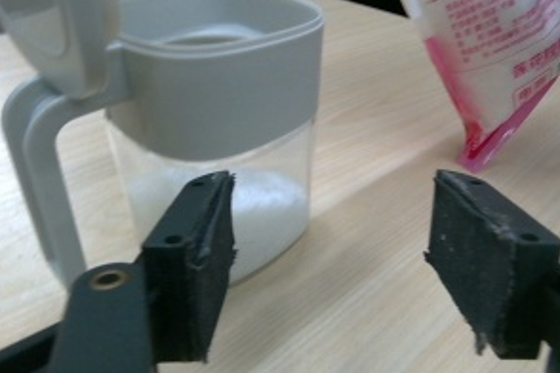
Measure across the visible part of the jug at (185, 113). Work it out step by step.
Actual size: about 9.9 cm
Opposite edges: (2, 113), (315, 113)
Size in the image = 315 - 2 = 313 px
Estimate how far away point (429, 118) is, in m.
0.30
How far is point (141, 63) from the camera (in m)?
0.12
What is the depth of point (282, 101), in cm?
13.8
